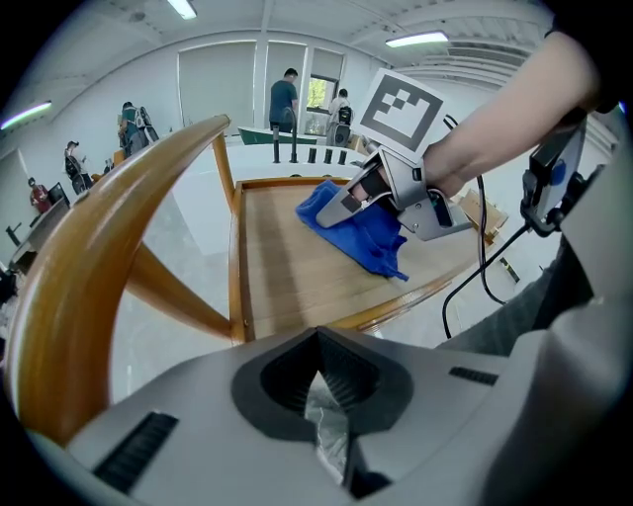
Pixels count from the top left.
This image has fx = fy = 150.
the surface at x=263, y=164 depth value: 70.2 centimetres
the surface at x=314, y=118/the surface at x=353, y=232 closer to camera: The surface at x=353, y=232
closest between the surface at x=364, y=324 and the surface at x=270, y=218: The surface at x=364, y=324
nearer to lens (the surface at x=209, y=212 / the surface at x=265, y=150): The surface at x=209, y=212
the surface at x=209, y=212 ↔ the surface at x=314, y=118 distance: 369.4 centimetres
